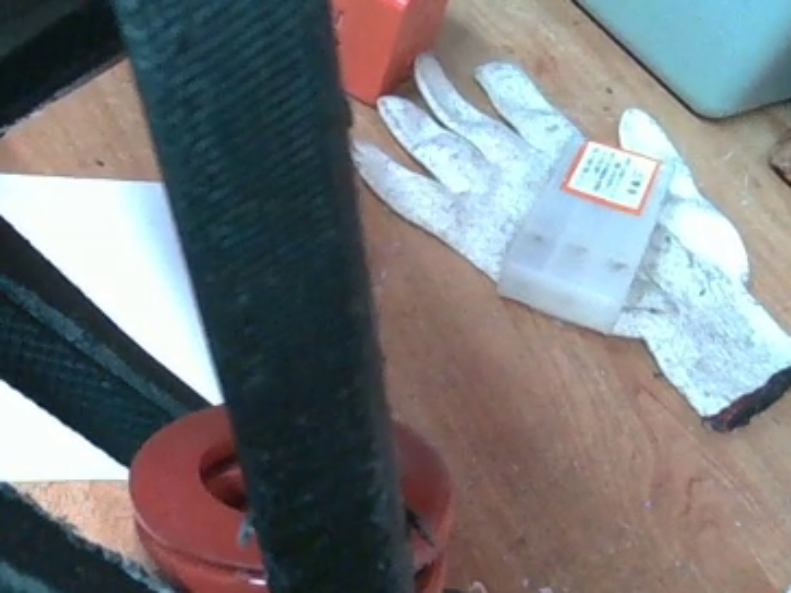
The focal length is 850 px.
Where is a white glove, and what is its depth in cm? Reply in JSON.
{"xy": [715, 343], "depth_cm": 34.1}
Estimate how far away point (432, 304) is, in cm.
33.9
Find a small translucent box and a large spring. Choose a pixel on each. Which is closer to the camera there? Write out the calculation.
Small translucent box: pixel (576, 256), depth ≈ 33.1 cm
Large spring: pixel (188, 480), depth ≈ 7.6 cm
Depths: 7.6 < 33.1
Answer: large spring
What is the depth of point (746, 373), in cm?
33.3
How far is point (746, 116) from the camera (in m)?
0.45
